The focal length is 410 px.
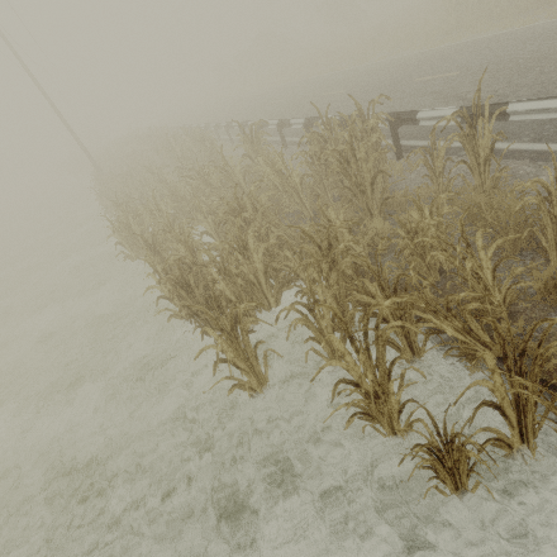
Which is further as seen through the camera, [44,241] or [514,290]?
[44,241]

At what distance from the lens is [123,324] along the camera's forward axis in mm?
9806

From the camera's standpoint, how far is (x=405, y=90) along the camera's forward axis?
13869mm

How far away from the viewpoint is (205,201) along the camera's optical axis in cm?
1134

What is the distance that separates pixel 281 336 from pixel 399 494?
11.0 ft

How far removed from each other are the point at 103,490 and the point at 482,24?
20681 millimetres

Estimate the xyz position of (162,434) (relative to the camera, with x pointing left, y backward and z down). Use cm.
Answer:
(184, -597, 247)

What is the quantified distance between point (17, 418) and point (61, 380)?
1.21 meters

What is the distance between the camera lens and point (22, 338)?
1196 cm

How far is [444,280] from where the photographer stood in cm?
583

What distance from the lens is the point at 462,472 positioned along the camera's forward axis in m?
3.43

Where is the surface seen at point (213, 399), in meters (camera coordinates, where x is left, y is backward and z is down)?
(1.06, -6.22, 1.95)

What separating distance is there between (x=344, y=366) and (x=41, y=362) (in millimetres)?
9261

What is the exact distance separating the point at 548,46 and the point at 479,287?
993 cm

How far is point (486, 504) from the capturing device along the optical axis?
3.69m

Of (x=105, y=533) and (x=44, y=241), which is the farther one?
(x=44, y=241)

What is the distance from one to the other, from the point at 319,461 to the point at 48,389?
704 centimetres

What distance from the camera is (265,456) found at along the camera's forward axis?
16.3 ft

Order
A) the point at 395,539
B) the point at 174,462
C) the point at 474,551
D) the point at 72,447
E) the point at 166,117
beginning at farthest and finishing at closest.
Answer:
1. the point at 166,117
2. the point at 72,447
3. the point at 174,462
4. the point at 395,539
5. the point at 474,551

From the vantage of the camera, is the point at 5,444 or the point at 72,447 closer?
the point at 72,447

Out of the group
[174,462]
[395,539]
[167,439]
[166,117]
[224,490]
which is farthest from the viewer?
[166,117]

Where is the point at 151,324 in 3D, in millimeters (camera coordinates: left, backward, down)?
(3031, -9199, 1107)
